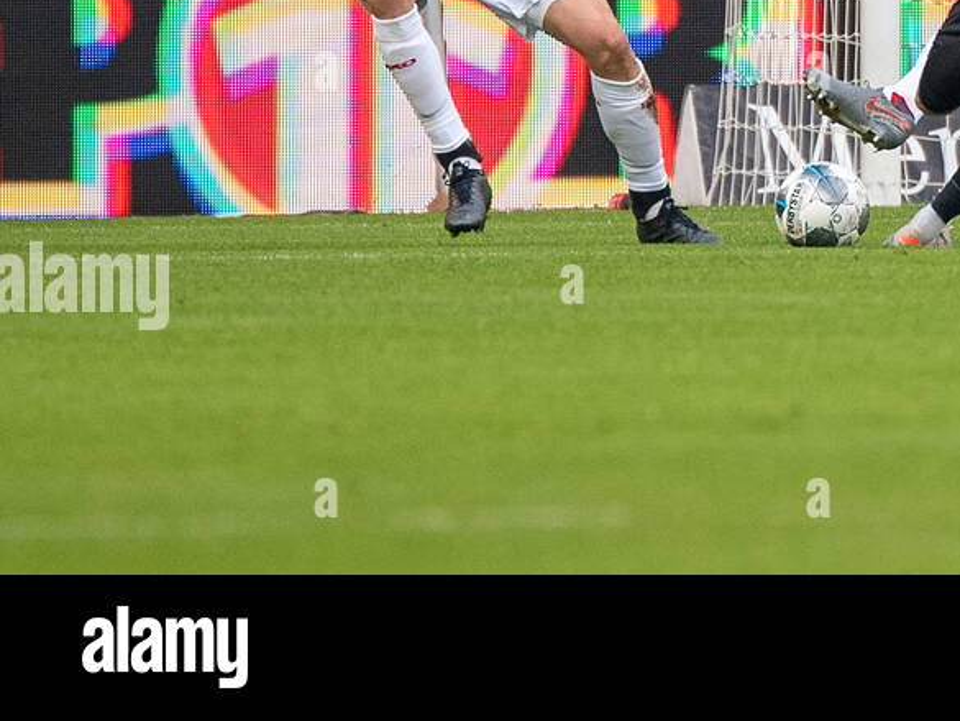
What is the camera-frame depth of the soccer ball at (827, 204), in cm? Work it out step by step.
Opposite edges: (774, 204), (869, 204)
Real size across the line of sight ≈ 28.1 cm
Apparent size = 869 − 774 = 95 px
Focal length ≈ 5680 px
Distance from the camera = focal length × real size ÷ apparent size = 5680 × 28.1 ÷ 95 = 1680.1 cm
